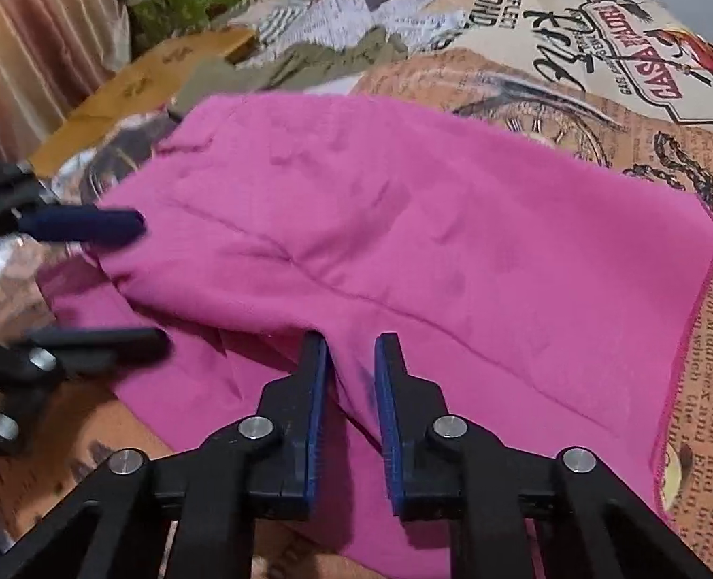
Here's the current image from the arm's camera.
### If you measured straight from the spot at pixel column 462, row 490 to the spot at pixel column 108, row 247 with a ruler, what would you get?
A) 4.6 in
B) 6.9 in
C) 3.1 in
B)

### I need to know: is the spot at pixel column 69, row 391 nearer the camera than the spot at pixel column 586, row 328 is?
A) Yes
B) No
A)

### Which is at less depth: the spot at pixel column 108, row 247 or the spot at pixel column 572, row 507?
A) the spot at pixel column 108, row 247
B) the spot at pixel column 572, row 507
B)

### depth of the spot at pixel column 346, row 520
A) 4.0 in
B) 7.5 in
A)

